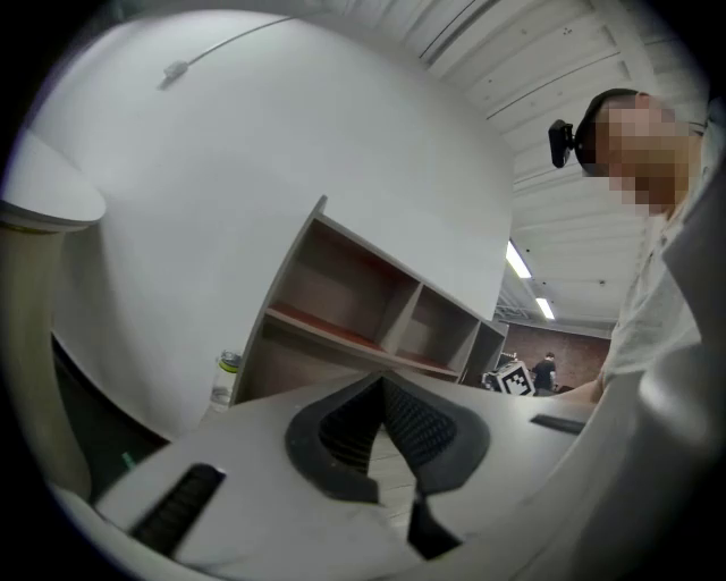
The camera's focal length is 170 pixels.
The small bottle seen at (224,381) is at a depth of 0.34 m.
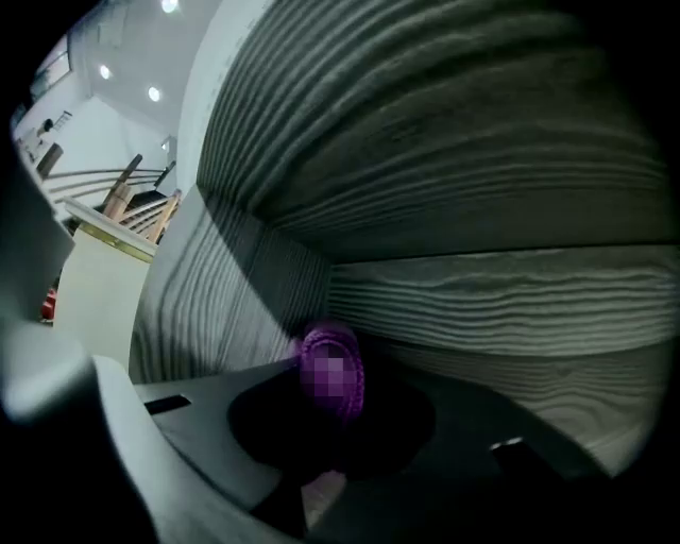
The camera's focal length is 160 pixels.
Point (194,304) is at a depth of 0.07 m.
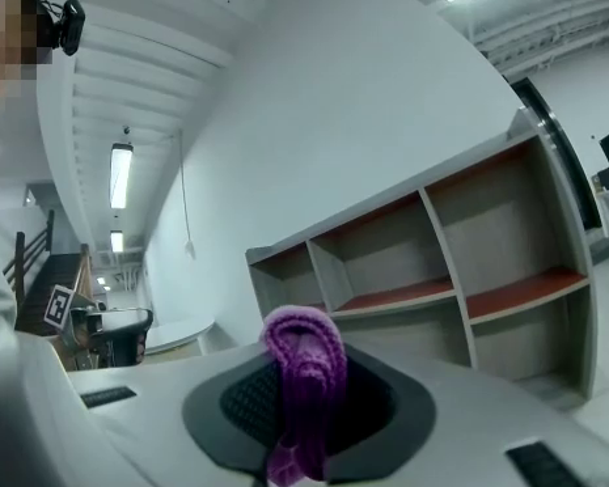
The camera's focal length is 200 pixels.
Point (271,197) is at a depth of 0.81 m.
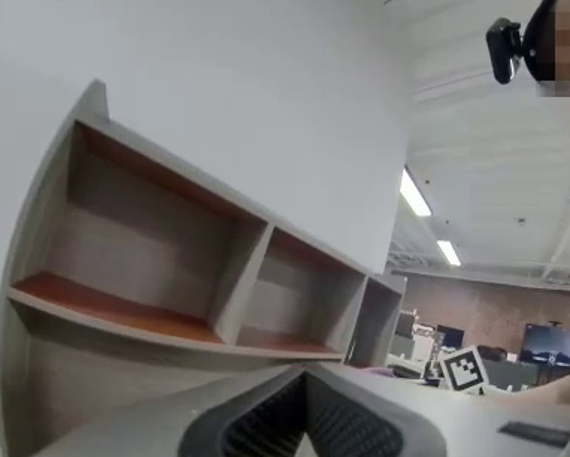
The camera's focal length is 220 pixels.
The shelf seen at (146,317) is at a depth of 0.29 m.
